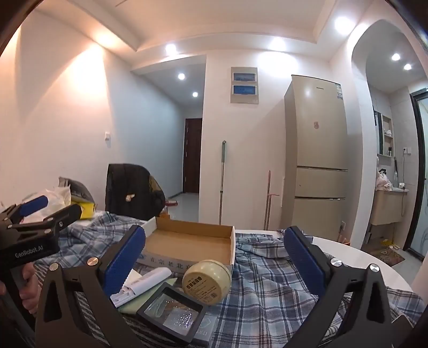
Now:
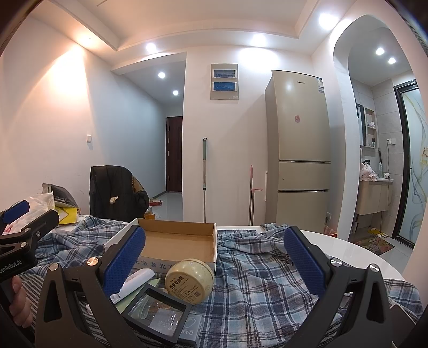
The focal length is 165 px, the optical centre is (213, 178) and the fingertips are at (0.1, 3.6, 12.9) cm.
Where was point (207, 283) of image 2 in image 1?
[225, 284]
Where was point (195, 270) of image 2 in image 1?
[214, 272]
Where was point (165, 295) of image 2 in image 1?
[183, 295]
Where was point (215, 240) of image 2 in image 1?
[233, 243]
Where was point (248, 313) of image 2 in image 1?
[262, 316]
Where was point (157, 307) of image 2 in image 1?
[172, 306]
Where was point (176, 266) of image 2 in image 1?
[195, 267]
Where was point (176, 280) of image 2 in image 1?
[194, 280]
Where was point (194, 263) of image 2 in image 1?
[213, 264]
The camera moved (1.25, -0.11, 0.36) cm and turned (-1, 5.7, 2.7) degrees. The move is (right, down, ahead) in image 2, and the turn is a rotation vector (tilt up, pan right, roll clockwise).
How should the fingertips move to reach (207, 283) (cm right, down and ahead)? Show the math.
Same point in image 1: (225, 284)
Lens distortion: too large to triangulate
Depth ~ 20.2 cm
Right of the camera ~ -0.8 cm
Down from the camera ~ 14.9 cm
Offset = (right, down, depth) - fingertips = (-0.8, 14.9, 20.2) - (0.1, 3.6, 12.9) = (-0.9, 11.3, 7.3) cm
Between the fingers? no
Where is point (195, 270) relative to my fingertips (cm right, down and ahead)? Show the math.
Same point in image 1: (214, 272)
Lens distortion: too large to triangulate
Depth ~ 20.8 cm
Right of the camera ~ -2.6 cm
Down from the camera ~ 13.1 cm
Offset = (right, down, depth) - fingertips = (-2.6, 13.1, 20.8) - (0.1, 3.6, 12.9) = (-2.7, 9.5, 7.9) cm
Between the fingers? no
